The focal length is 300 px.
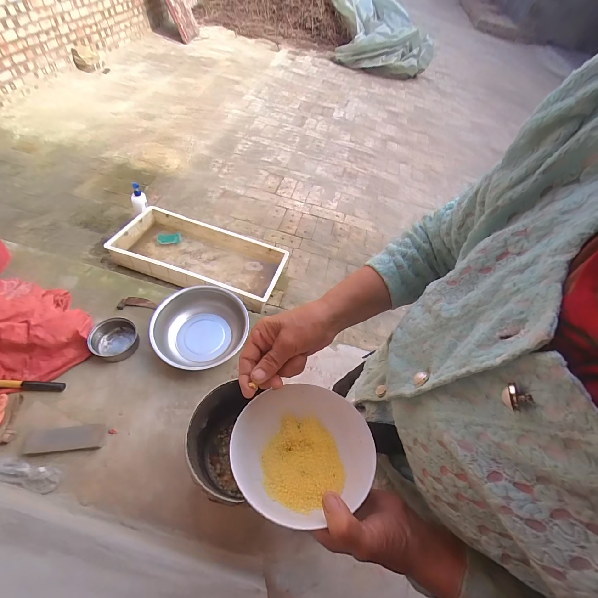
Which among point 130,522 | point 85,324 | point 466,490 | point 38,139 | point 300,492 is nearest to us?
point 466,490

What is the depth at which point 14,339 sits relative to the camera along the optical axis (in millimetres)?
1089

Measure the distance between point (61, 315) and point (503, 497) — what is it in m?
1.435

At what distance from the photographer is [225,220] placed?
195.2 cm

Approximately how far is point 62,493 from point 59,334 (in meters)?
0.528

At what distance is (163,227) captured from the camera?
172.1cm

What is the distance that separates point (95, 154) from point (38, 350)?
5.777 ft

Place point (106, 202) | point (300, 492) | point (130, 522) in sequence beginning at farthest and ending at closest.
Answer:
point (106, 202)
point (130, 522)
point (300, 492)

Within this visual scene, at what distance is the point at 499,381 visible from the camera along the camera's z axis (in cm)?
19.0

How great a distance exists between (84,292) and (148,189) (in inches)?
37.70

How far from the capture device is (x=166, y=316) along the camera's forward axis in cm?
124.8

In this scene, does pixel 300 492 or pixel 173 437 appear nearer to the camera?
pixel 300 492

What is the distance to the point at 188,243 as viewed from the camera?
1.708 meters

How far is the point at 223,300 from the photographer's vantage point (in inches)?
52.91

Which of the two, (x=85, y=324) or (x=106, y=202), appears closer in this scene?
(x=85, y=324)

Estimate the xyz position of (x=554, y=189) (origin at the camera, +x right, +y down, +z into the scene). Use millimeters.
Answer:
(178, -76, 206)

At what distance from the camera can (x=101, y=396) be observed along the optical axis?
42.98 inches

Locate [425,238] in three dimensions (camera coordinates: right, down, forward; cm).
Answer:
(16.0, -7.6, 37.4)

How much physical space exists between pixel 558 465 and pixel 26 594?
19.29 inches

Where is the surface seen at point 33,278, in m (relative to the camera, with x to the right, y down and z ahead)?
(-1.224, -0.094, 1.364)

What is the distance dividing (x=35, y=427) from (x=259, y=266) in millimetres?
1119

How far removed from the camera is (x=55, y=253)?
1482mm

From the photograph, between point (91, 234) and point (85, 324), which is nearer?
point (85, 324)
